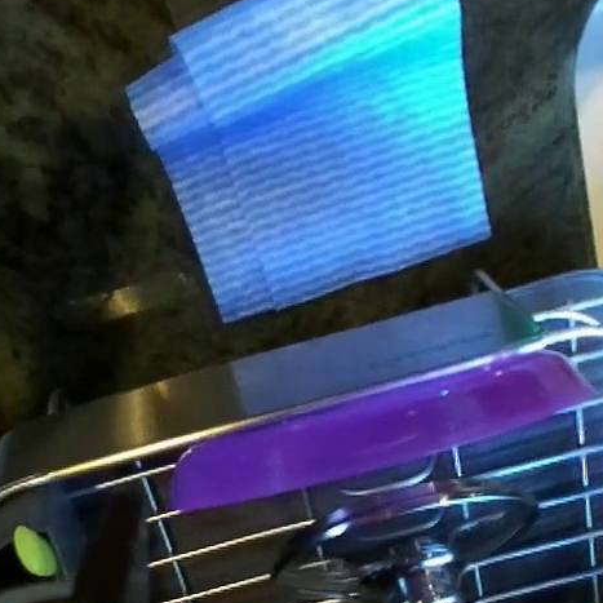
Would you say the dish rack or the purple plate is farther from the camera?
I'd go with the dish rack.
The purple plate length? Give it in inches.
Looks like 6.4 inches.
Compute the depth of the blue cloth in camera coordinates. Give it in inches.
19.5 inches.
